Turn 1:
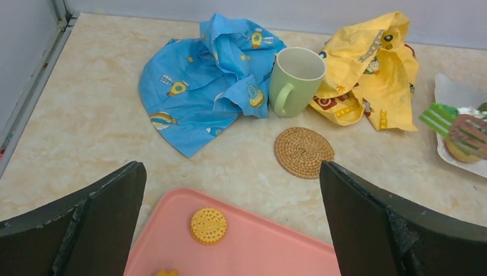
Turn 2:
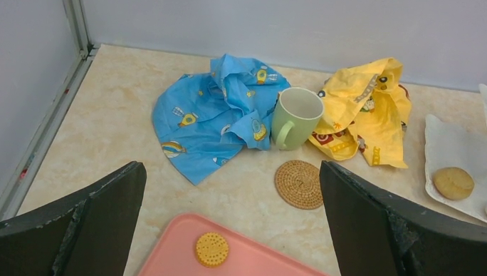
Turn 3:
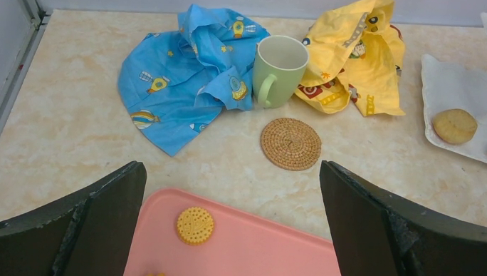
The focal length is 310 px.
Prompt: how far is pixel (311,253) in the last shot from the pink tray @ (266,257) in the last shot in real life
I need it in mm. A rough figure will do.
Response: 59 millimetres

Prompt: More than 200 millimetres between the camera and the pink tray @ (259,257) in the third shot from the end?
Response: yes

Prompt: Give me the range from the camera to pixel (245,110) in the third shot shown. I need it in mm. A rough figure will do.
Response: 511 millimetres

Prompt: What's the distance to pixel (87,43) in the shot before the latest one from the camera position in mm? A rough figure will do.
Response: 723 millimetres

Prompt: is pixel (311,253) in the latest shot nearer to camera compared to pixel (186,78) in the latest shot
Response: yes

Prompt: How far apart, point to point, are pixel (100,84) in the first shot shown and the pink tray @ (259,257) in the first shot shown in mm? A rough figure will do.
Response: 393 millimetres

